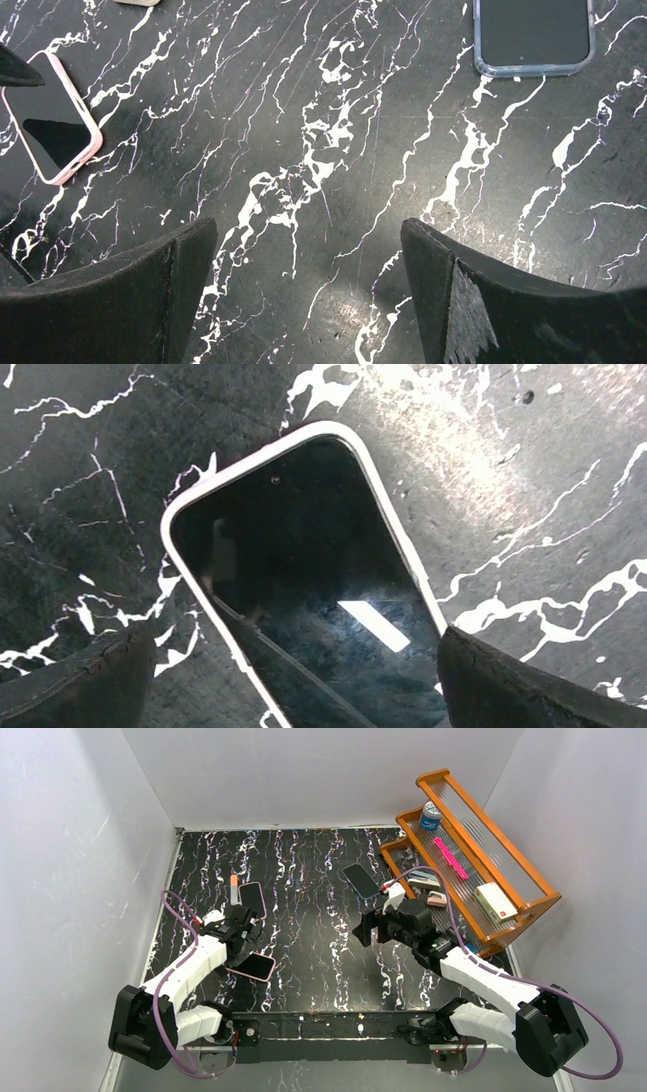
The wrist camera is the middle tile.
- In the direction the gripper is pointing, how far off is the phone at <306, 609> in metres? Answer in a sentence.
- The approach-axis offset between the TCP and the phone at <306, 609> is 0.026 meters.
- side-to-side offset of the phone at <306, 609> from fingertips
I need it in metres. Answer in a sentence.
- The lateral offset of the phone at <306, 609> from the gripper fingertips is 0.004 meters right.
